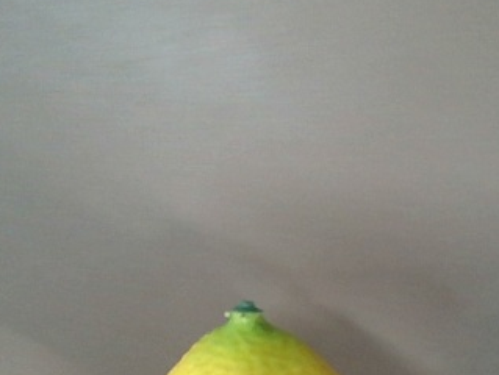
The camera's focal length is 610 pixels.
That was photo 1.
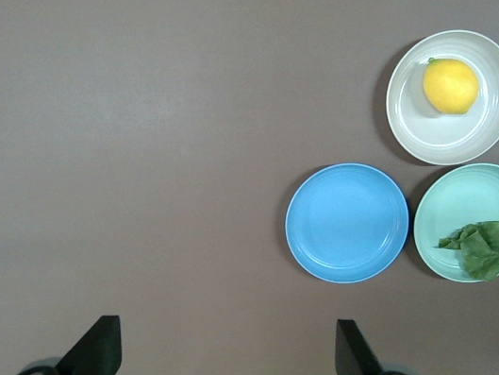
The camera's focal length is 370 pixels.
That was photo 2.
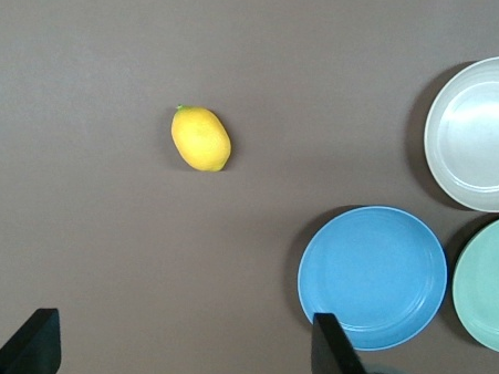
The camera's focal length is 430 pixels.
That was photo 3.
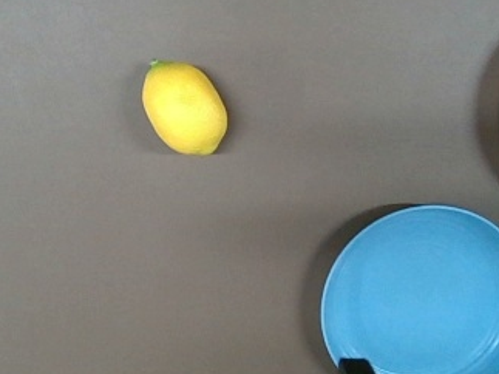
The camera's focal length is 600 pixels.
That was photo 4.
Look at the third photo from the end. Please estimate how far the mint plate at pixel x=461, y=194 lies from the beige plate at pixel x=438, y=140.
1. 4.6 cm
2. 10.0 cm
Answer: 2
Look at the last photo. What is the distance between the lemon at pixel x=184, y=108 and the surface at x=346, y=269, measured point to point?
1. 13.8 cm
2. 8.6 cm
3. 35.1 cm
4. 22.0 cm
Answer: 4
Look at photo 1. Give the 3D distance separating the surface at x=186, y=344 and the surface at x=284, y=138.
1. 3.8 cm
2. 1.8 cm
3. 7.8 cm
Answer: 3
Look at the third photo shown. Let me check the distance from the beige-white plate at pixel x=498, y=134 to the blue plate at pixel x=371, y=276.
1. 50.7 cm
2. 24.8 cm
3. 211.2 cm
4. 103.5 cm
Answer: 2
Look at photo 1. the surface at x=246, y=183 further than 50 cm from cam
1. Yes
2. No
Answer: 2
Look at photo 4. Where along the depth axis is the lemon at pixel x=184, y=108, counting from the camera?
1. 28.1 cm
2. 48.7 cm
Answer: 2
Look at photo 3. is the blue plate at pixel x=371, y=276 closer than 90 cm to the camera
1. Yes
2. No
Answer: 1
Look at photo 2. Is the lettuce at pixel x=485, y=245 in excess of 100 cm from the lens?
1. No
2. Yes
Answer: 1
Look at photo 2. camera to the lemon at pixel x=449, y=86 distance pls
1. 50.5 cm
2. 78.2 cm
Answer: 1
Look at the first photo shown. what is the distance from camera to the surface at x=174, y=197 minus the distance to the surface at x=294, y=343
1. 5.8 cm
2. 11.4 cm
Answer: 1
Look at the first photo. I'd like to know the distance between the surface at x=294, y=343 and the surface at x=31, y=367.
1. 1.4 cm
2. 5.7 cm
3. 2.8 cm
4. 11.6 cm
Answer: 4
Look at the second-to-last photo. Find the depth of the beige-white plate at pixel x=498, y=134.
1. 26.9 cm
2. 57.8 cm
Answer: 2
